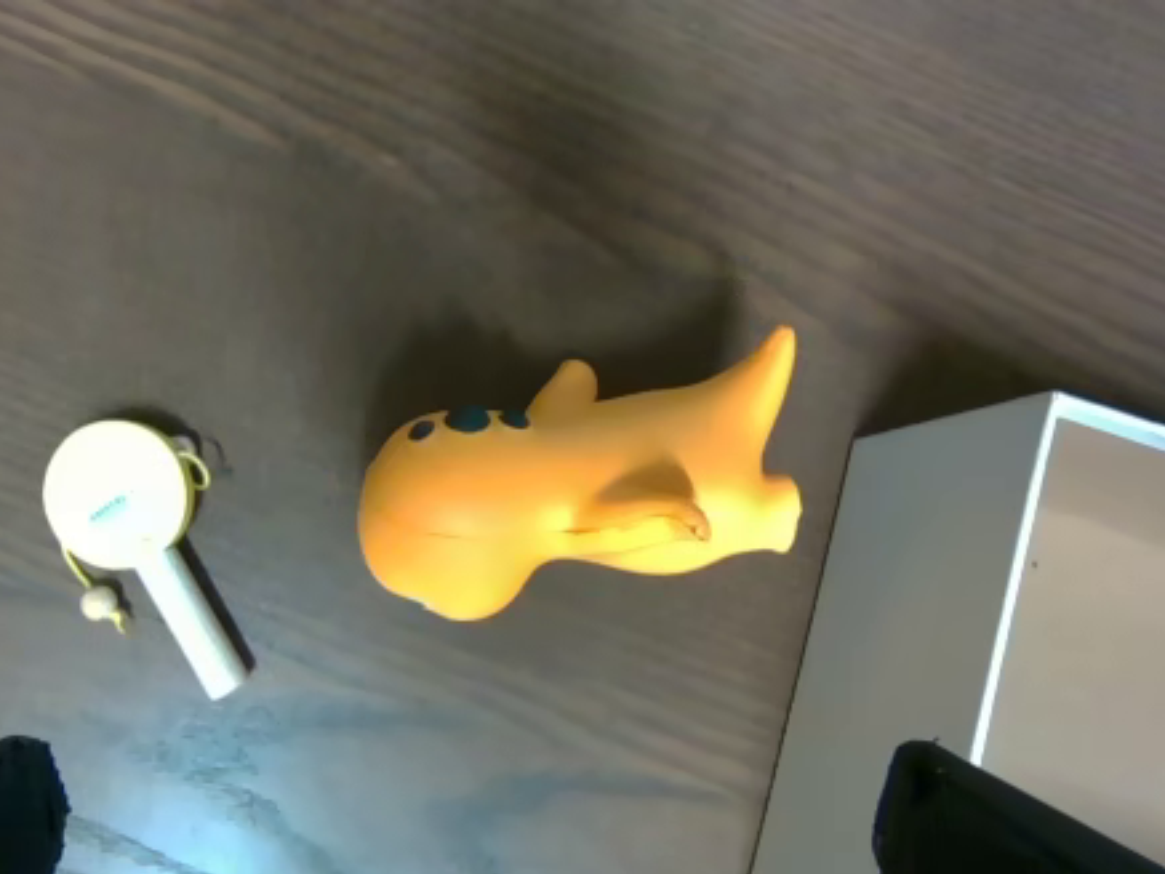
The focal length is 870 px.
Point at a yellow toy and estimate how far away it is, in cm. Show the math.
Pixel: (619, 480)
Edge pixels: (357, 526), (768, 435)
Span in the image = sqrt((768 - 357)**2 + (526 - 435)**2) = 421 px
Physical span ~ 13.2 cm
Depth = focal length * physical span / span in the image = 870 * 13.2 / 421 = 27.3 cm
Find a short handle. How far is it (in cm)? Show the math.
Pixel: (169, 582)
Edge pixels: (158, 560), (231, 690)
Span in the image = sqrt((231 - 158)**2 + (690 - 560)**2) = 149 px
Physical span ~ 5.1 cm
Depth = focal length * physical span / span in the image = 870 * 5.1 / 149 = 29.8 cm
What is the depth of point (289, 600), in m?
0.308
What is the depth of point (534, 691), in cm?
31.5
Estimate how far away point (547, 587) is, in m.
0.319
